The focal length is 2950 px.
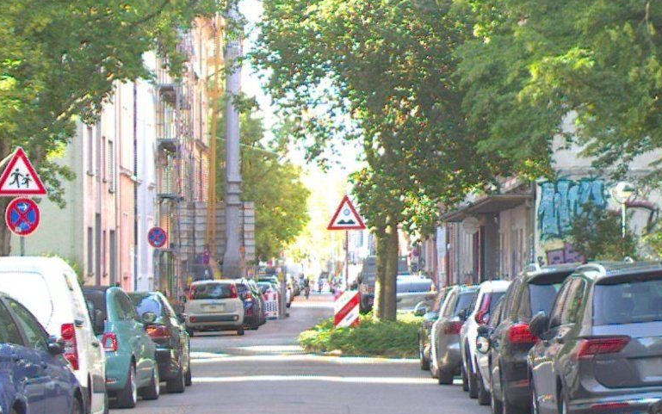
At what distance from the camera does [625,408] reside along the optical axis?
22.9m

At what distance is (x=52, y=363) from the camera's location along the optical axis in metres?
22.0

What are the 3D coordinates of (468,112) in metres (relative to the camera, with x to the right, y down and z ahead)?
(2.75, -1.89, 59.22)

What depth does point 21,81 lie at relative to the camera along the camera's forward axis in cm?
4742

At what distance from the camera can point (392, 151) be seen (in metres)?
64.2

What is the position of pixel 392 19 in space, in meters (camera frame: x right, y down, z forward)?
(1.23, -3.72, 59.03)

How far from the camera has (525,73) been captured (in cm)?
5447

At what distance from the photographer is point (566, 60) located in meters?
44.2

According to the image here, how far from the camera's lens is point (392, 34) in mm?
58264

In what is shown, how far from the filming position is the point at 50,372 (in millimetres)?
21984

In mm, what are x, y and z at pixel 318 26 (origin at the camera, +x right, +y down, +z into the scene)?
(-265, -3614, 59587)

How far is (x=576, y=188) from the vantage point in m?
77.1
